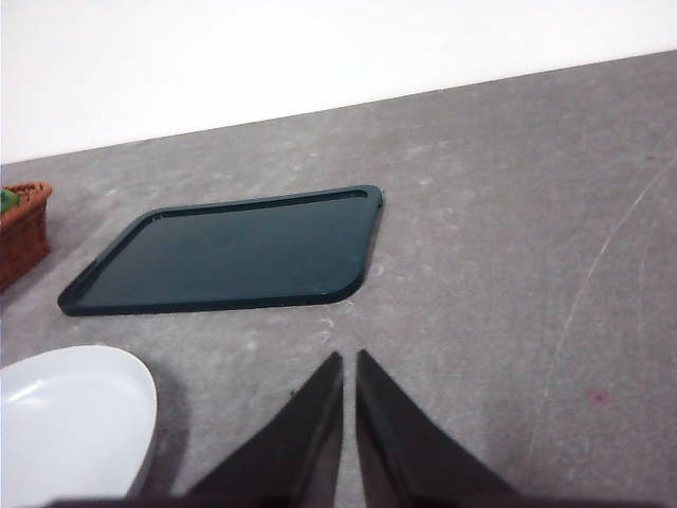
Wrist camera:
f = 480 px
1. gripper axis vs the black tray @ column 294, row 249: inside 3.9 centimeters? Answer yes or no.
No
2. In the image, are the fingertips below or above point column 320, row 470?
Above
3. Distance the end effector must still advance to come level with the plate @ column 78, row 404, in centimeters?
14.2 centimeters
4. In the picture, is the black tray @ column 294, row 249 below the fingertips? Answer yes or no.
No
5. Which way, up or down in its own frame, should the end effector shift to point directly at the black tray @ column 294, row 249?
Down
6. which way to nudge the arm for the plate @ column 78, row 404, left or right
Left
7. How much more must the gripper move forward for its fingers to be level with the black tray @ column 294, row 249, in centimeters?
26.6 centimeters
